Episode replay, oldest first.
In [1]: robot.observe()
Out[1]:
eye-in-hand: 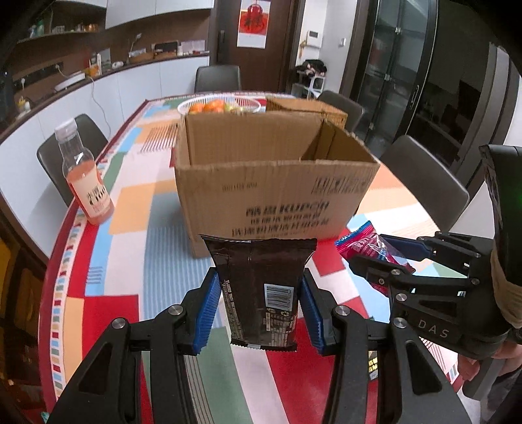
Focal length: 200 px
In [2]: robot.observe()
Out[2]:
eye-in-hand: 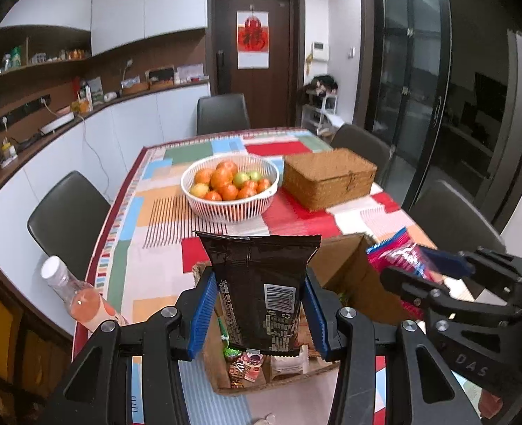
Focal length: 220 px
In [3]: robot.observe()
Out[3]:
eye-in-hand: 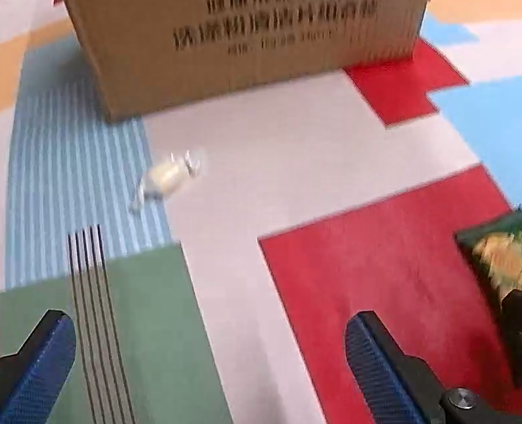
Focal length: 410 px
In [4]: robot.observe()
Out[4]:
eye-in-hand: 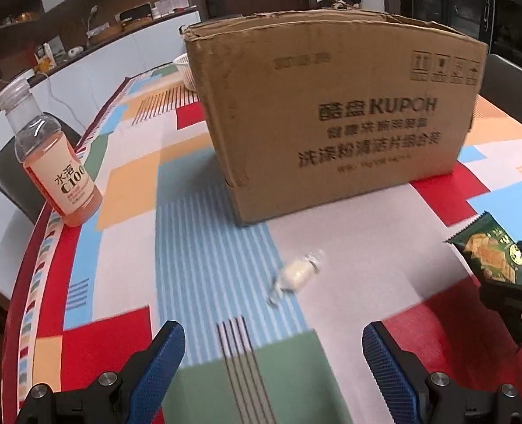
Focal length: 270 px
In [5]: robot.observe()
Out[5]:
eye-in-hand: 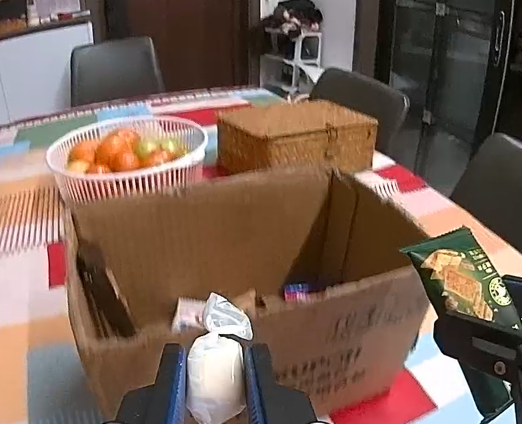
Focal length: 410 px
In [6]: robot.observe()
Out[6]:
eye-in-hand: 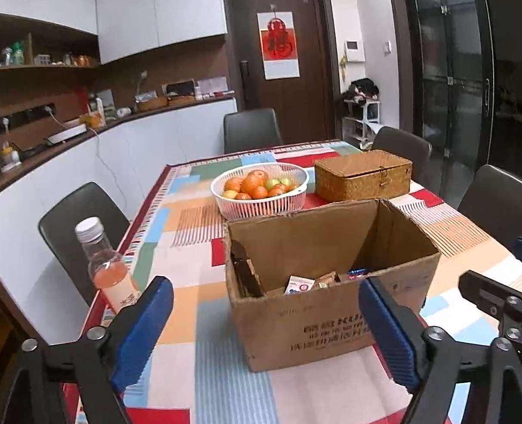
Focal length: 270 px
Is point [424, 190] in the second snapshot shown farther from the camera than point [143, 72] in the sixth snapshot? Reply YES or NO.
NO
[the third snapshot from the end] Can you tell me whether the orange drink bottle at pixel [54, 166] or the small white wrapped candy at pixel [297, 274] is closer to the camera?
the small white wrapped candy
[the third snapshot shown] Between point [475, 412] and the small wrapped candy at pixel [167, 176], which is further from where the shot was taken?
the small wrapped candy at pixel [167, 176]
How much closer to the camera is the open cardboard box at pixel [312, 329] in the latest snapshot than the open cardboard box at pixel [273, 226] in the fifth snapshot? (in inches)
4.2 inches
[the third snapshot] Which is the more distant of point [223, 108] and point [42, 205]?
point [223, 108]
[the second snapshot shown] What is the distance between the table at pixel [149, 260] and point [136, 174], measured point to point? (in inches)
19.3 inches
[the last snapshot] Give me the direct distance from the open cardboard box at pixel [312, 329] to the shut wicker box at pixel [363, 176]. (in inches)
18.1 inches
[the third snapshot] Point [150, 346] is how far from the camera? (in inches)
7.0 inches
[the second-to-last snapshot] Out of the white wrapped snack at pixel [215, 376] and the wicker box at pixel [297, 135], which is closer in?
the white wrapped snack
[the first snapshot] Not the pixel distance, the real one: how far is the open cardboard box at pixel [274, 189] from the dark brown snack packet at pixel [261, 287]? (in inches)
4.6 inches
